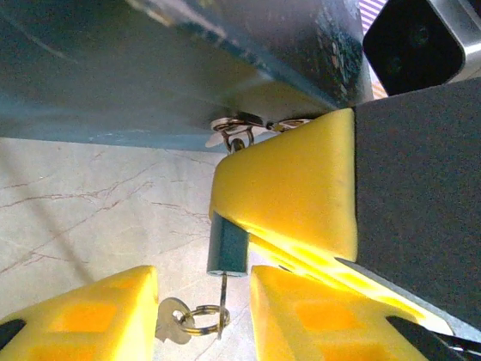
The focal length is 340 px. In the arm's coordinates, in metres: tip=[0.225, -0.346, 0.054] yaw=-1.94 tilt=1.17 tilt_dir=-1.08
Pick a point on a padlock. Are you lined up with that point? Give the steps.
Padlock: pixel (228, 246)
Going straight down, the gripper lands at: (204, 283)
Offset right in the image ≈ 0.001 m
Offset up in the image ≈ 0.009 m
Image right, in the arm's axes = (cos(yaw), sin(yaw)) = (cos(-1.94), sin(-1.94)) = (-0.361, -0.933)
Image up, in the arm's axes = (-sin(yaw), cos(yaw)) = (0.933, -0.361)
Move = offset right × image right + offset up × image up = 0.001 × (-0.361, -0.933) + 0.009 × (0.933, -0.361) = (0.008, -0.004) m
New position = tip + move = (0.225, -0.346) + (0.008, -0.004) = (0.233, -0.350) m
Length of the move = √(0.008² + (-0.004)²) = 0.009 m
Lined up (within 0.02 m)? 0.009 < 0.02, so yes
